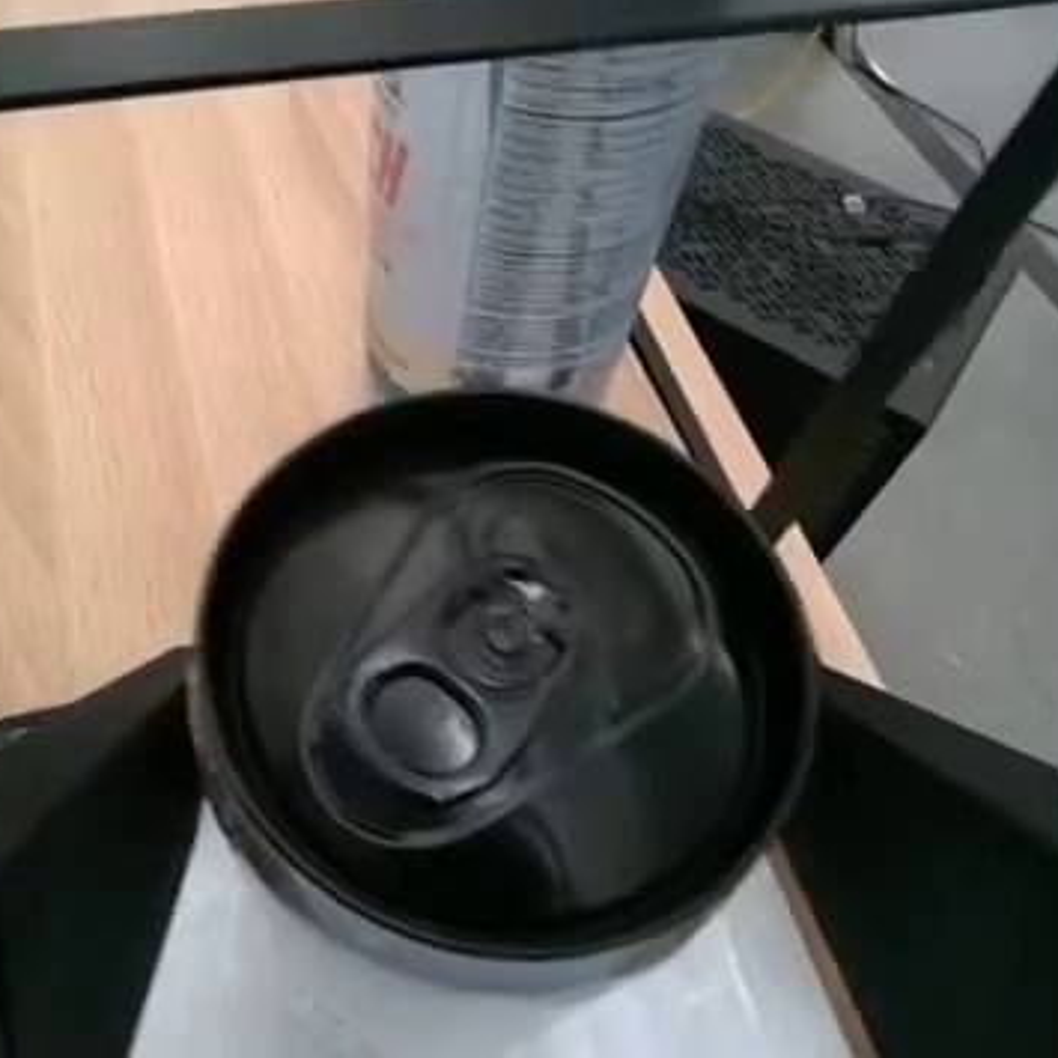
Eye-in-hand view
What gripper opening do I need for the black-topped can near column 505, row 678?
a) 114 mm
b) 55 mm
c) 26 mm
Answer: b)
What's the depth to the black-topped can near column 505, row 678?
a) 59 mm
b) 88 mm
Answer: b)
